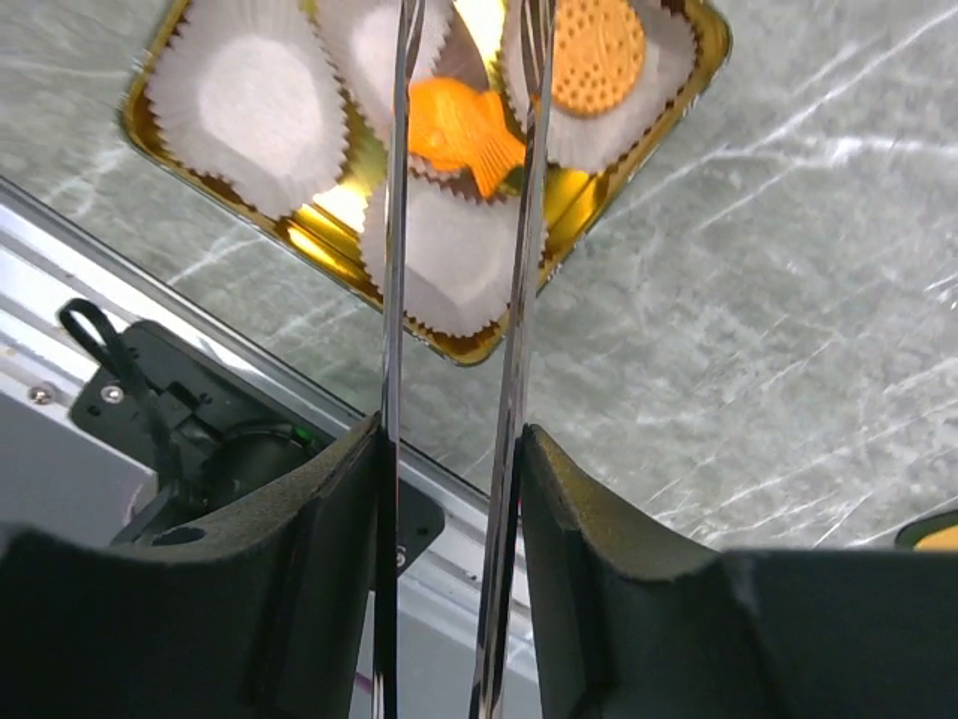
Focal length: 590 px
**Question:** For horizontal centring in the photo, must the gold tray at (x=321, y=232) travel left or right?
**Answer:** right

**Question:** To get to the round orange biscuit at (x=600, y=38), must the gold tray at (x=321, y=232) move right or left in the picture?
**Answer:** right

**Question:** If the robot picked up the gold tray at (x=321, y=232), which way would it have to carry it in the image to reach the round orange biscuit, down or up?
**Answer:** up

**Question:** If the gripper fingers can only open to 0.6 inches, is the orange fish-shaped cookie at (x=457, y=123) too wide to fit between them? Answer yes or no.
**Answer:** yes

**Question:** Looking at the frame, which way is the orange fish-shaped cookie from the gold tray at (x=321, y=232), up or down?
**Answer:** up

